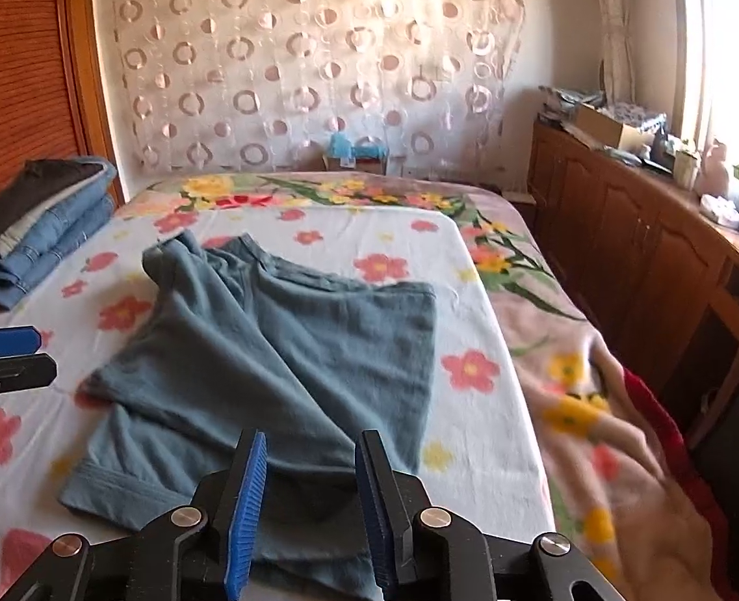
Operator: distance the surface at <630, 181> and the pants at pixel <274, 352>
I need it in centimetres. Round it.
Robot: 148 centimetres
Operator: distance the surface at <574, 427> and the surface at <418, 505>
I need it in centimetres. Round it.
Robot: 60 centimetres
Operator: distance the surface at <620, 238> and the surface at <562, 109>
I need it in centimetres. Round it.
Robot: 80 centimetres
Operator: distance the surface at <336, 494> and the surface at <498, 471>
I need it in centimetres. Round it.
Robot: 10 centimetres
Operator: Who is nearer to the camera, the pants at pixel <274, 352> or the surface at <574, 427>?
Robot: the pants at pixel <274, 352>
Operator: camera to the surface at <562, 109> distance pls
I need it in centimetres. Round it.
Robot: 171 centimetres
Operator: What's the depth of the surface at <336, 494> in this frame? I need it in centimetres. Round it.
Robot: 20 centimetres
